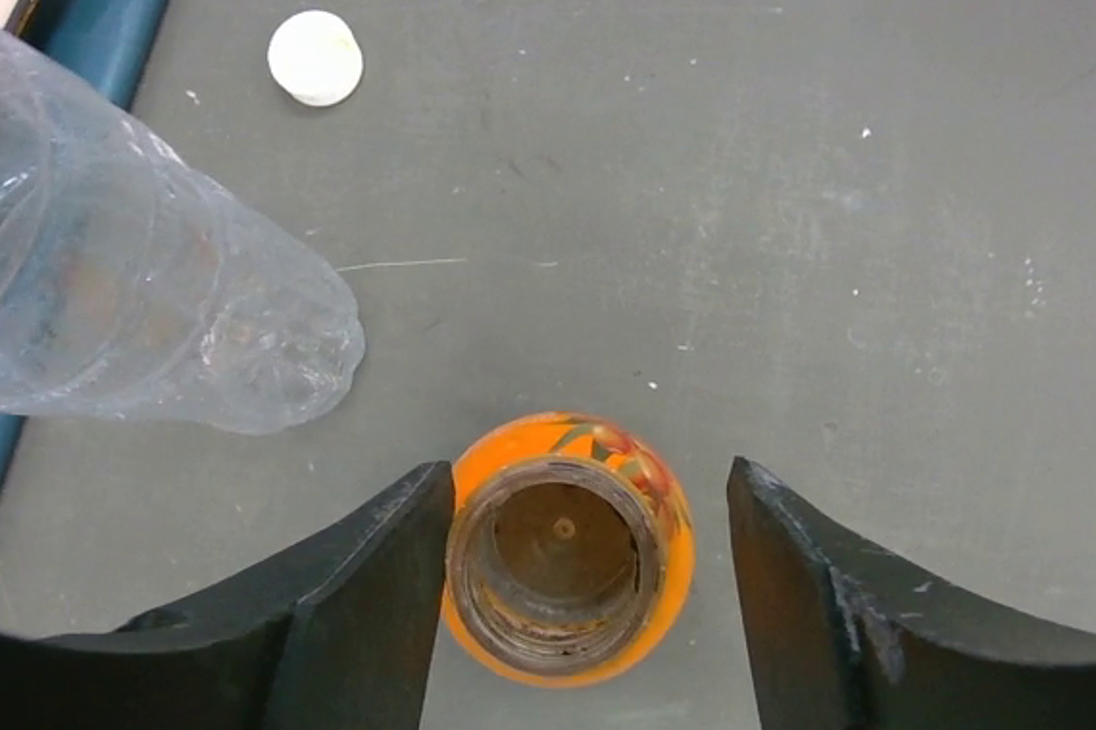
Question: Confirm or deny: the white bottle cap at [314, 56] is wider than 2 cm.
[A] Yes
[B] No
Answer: A

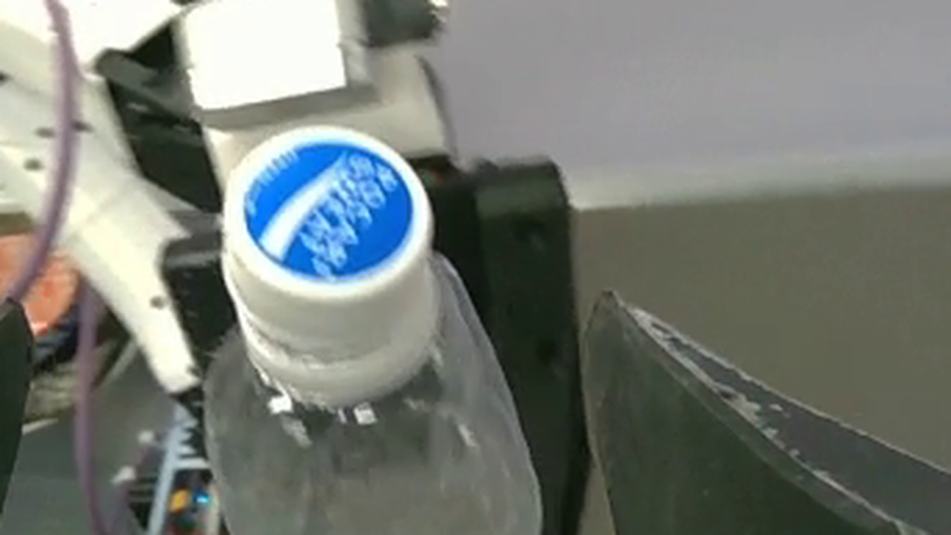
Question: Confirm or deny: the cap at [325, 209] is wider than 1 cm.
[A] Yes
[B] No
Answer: A

